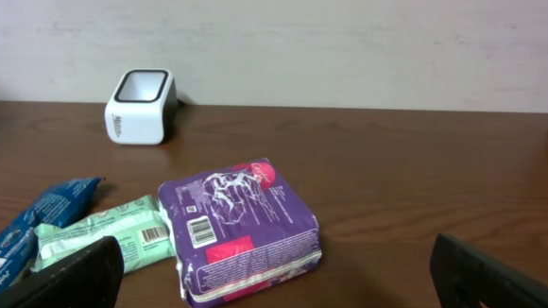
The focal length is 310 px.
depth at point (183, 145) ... 19 inches
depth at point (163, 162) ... 17 inches
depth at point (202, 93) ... 24 inches
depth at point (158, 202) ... 13 inches
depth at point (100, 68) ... 23 inches
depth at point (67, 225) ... 12 inches
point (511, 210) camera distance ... 14 inches
